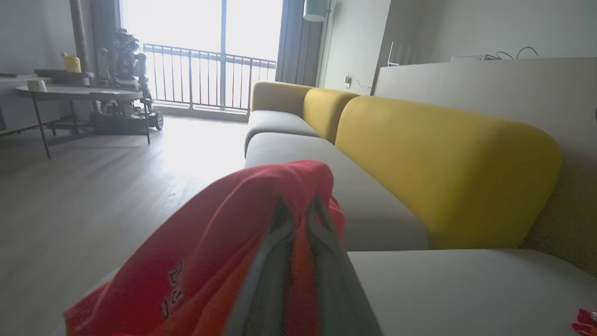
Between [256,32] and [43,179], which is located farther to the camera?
[256,32]

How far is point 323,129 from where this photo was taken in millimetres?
1755

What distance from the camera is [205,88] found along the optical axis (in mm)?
3318

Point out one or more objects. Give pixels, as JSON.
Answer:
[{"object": "red garment", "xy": [210, 252]}]

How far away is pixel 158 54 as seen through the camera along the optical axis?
3.06 m

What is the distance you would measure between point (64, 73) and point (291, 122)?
2026 millimetres

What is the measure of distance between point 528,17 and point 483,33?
0.711 feet

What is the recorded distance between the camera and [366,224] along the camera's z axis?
2.157 feet

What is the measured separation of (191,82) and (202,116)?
0.50 metres

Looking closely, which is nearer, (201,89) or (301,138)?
(301,138)

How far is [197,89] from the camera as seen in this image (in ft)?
10.83

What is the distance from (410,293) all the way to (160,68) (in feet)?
12.31

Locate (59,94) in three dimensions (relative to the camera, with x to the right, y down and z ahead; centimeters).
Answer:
(-156.5, -44.4, 143.3)

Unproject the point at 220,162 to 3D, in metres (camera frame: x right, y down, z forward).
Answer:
(-0.611, 0.006, 1.857)

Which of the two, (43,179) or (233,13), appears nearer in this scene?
(43,179)

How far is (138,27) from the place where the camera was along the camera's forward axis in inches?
113.91

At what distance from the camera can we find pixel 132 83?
216.8cm

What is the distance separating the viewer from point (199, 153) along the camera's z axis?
1.96m
